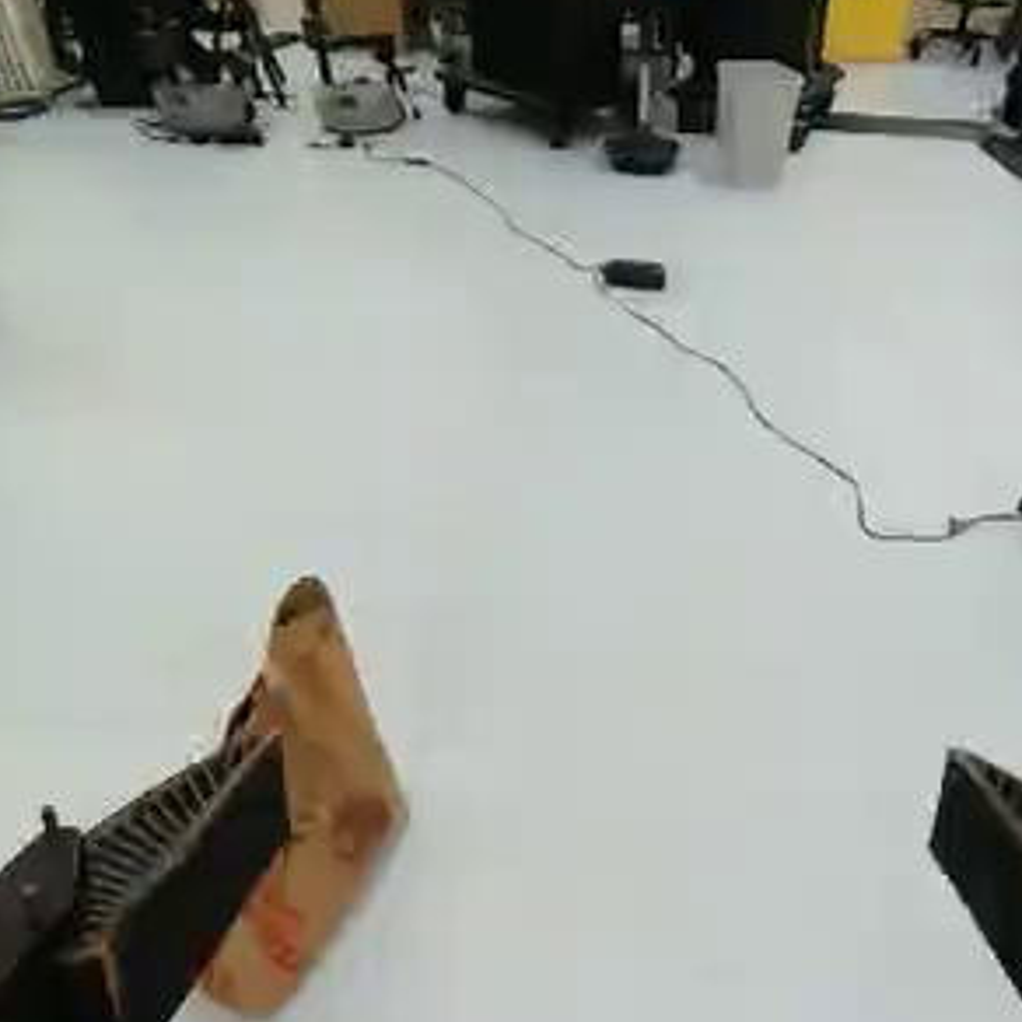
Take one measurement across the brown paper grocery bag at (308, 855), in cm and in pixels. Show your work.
Physical size: about 43.0 cm
Opposite edges: (282, 1006), (347, 637)
Size in pixels = sqrt((347 - 282)^2 + (1006 - 637)^2) = 375 px
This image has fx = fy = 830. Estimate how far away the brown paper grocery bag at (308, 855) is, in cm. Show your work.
Distance = focal length * physical size / size in pixels = 830 * 43.0 / 375 = 95.2 cm
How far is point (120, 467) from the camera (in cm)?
178.7
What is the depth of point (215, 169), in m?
3.39
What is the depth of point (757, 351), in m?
2.25
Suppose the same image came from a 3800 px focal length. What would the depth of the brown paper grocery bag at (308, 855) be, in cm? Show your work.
Distance = focal length * physical size / size in pixels = 3800 * 43.0 / 375 = 435.7 cm
